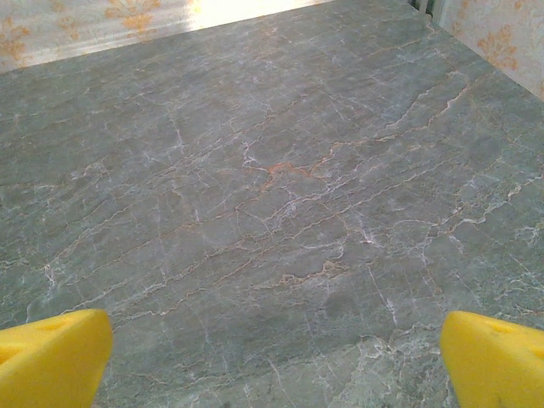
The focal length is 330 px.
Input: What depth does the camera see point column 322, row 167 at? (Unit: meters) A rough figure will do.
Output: Approximately 0.23 meters.
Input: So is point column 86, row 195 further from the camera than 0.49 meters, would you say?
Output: No.
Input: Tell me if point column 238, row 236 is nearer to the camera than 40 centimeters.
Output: Yes.
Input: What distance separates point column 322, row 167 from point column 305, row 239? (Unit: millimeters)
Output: Estimated: 59 millimeters.
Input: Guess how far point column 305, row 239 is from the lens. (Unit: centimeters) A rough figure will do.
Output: The camera is 19 centimeters from point column 305, row 239.
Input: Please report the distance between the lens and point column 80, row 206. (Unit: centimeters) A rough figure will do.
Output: Its depth is about 23 centimeters.
